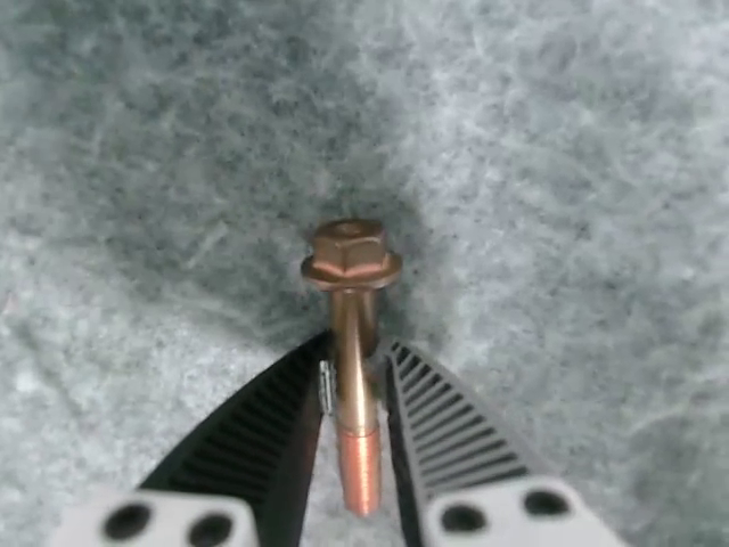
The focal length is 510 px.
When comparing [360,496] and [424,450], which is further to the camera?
[360,496]

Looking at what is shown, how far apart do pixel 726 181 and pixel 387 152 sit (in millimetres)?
73

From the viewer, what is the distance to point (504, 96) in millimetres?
103

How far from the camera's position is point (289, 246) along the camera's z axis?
11.2 centimetres

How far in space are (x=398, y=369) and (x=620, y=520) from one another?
0.280 ft

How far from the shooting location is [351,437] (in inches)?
4.55

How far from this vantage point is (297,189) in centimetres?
10.8

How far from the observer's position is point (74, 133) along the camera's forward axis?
103 millimetres

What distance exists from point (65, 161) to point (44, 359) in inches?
1.80

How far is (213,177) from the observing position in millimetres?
106

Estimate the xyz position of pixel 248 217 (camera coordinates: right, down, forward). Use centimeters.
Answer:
(-2.4, -1.2, 10.9)

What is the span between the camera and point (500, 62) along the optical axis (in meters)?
0.10

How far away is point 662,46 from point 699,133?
0.02 meters

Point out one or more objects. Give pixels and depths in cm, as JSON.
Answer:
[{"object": "bolt", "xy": [350, 260], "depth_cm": 10.0}]

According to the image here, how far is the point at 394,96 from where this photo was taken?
10.2cm

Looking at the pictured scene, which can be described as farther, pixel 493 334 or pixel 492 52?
pixel 493 334

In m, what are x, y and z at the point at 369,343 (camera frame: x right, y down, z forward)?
(0.001, 0.015, 0.110)

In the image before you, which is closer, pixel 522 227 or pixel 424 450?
pixel 424 450
